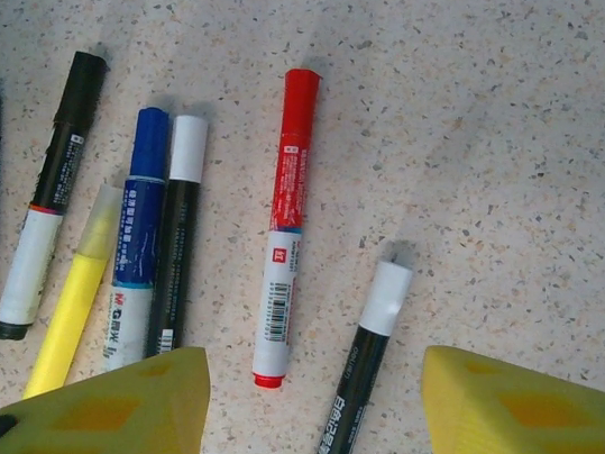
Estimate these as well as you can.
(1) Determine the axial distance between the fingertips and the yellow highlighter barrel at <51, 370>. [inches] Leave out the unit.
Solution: 3.2
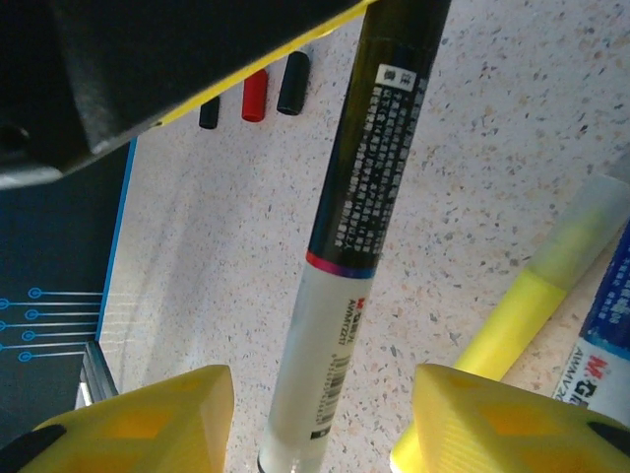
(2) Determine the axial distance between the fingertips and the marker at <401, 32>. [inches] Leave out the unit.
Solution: 0.4
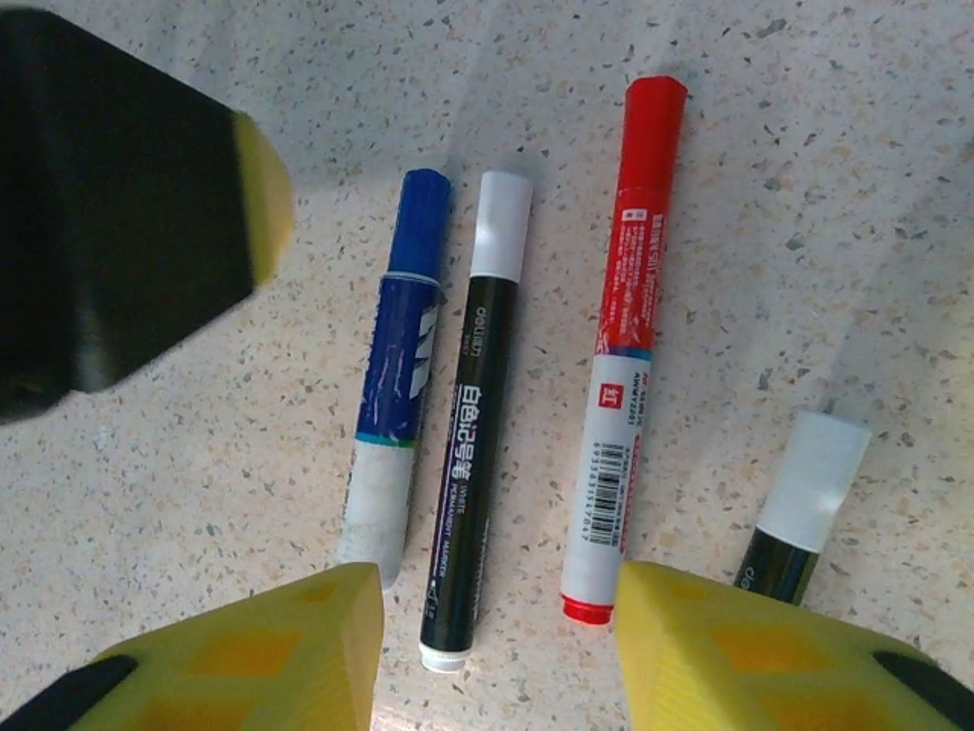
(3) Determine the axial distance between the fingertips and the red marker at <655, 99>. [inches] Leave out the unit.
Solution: 4.2
